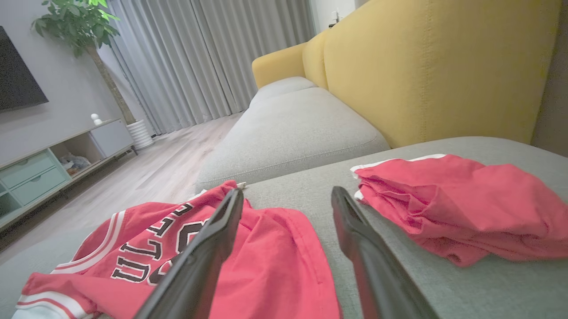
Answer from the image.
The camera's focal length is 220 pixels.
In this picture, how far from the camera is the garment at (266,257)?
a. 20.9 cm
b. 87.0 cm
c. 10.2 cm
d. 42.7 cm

a. 20.9 cm

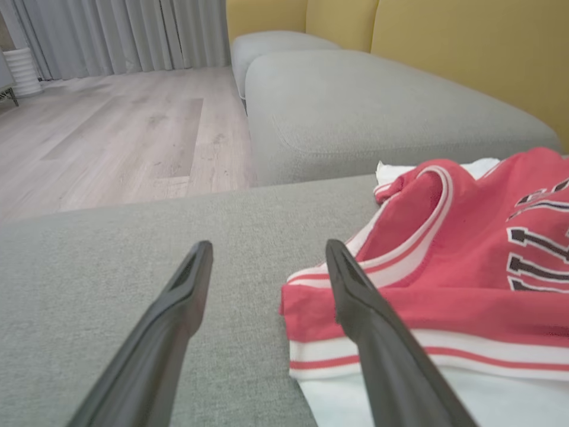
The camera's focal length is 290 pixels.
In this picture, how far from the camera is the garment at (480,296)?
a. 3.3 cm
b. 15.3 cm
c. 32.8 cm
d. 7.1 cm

b. 15.3 cm

